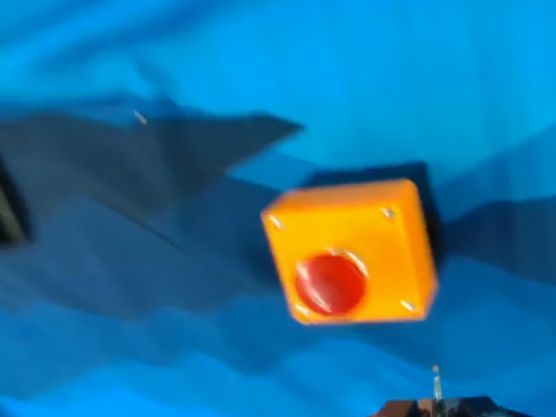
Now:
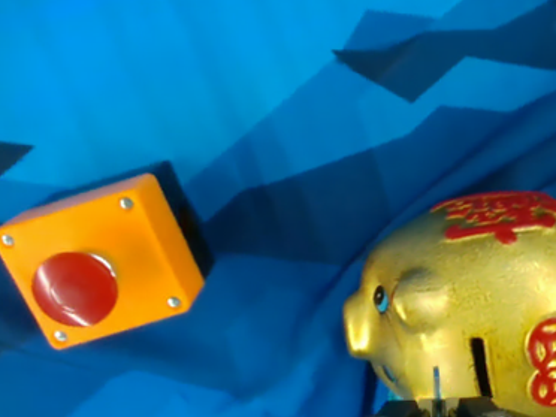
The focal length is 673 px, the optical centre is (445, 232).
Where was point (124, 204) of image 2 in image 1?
[387, 213]
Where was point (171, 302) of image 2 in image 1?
[408, 306]
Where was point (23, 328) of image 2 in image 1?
[268, 282]
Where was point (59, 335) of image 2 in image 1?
[304, 313]
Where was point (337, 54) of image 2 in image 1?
out of view
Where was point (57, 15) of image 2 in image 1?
[352, 7]
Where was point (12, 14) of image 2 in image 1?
out of view
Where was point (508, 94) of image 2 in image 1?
out of view
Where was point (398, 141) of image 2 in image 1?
out of view
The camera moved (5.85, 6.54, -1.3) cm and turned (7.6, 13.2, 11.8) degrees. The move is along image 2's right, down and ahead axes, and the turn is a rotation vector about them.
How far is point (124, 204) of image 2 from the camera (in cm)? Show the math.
Match in image 1: (387, 213)
Lens distortion: small
With the camera's turn undone = (387, 213) rotated by (-7.6, -13.2, -11.8) degrees = (231, 333)
Shift in y = 333 - 204 = 129 px
Pixels from centre = 333 - 232 = 101 px
Depth = (focal length × move down - pixels from centre × move ahead) / shift = (673 × 6.54 - 101 × (-1.3)) / 129 = (4401.42 - (-131.3)) / 129 = 4532.72 / 129 = 35.1 cm
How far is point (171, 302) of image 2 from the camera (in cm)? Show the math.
Match in image 1: (408, 306)
Lens distortion: small
With the camera's turn undone = (408, 306) rotated by (-7.6, -13.2, -11.8) degrees = (272, 426)
Shift in y = 426 - 302 = 124 px
Pixels from centre = 426 - 232 = 194 px
Depth = (focal length × move down - pixels from centre × move ahead) / shift = (673 × 6.54 - 194 × (-1.3)) / 124 = (4401.42 - (-252.2)) / 124 = 4653.62 / 124 = 37.5 cm
